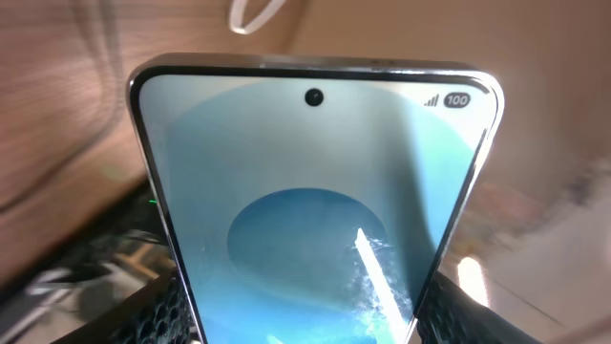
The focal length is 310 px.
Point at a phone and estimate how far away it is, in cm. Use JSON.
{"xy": [315, 154], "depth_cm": 6.4}
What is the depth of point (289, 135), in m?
0.06
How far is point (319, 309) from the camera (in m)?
0.09
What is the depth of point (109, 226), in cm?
41.9
